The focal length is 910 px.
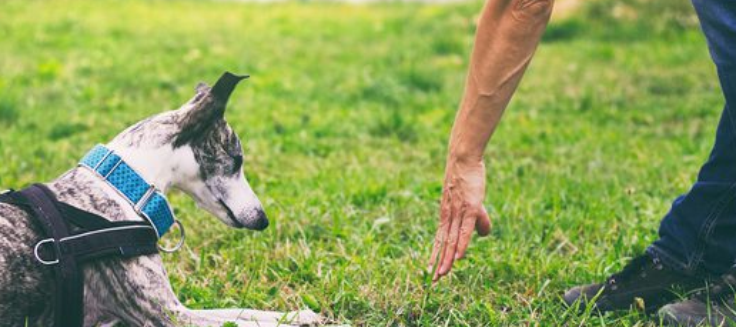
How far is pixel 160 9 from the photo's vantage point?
12835mm

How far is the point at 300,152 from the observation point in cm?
547

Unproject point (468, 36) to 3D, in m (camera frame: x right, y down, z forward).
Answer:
(1.09, -1.38, 9.96)

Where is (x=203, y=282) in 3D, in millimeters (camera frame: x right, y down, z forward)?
(-628, 451, 3469)

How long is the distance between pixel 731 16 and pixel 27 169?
3.81 metres

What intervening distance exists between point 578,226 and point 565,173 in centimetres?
90

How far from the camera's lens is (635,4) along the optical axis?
10.1 m

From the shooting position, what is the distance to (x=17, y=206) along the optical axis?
2.86 meters

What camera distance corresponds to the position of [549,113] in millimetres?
6467

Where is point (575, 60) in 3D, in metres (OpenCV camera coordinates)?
(1.92, -0.95, 8.53)

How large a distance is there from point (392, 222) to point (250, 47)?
551cm

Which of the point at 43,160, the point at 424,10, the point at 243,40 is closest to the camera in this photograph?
the point at 43,160

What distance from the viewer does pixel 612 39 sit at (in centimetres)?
954

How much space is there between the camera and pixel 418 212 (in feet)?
14.0

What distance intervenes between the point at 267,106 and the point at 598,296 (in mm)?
3869

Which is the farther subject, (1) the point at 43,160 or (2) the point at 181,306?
(1) the point at 43,160

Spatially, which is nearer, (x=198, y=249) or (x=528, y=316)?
(x=528, y=316)

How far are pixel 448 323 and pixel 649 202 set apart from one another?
5.56 ft

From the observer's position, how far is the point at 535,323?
9.93 feet

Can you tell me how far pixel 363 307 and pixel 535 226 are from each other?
111 centimetres

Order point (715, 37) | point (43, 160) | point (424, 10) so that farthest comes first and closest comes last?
1. point (424, 10)
2. point (43, 160)
3. point (715, 37)

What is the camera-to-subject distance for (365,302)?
3215 millimetres

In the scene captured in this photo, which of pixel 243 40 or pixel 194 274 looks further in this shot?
pixel 243 40
